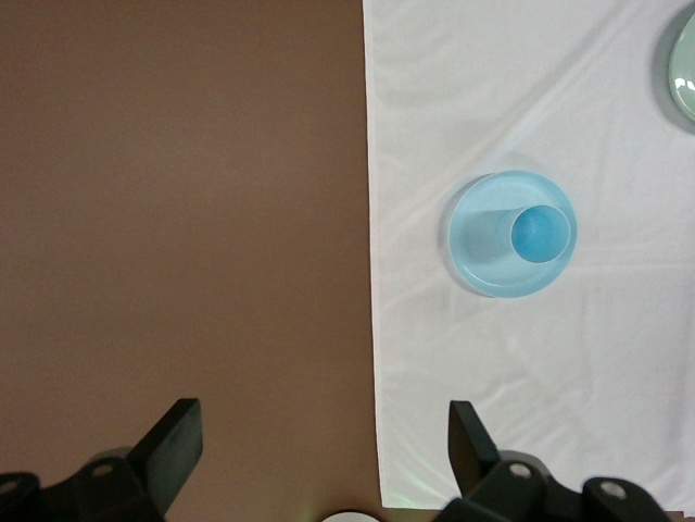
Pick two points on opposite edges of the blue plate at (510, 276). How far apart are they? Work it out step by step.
True span ~ 18.3 cm
Edges: (512, 171), (512, 296)
Span in the image = 296 - 171 = 125 px
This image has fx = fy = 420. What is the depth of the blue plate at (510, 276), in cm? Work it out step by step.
Distance = focal length * true span / span in the image = 420 * 18.3 / 125 = 61.5 cm
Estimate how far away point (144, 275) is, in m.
0.646
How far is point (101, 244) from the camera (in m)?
0.639
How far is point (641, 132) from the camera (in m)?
0.587
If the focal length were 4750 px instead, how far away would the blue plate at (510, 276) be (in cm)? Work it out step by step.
Distance = focal length * true span / span in the image = 4750 * 18.3 / 125 = 695.4 cm
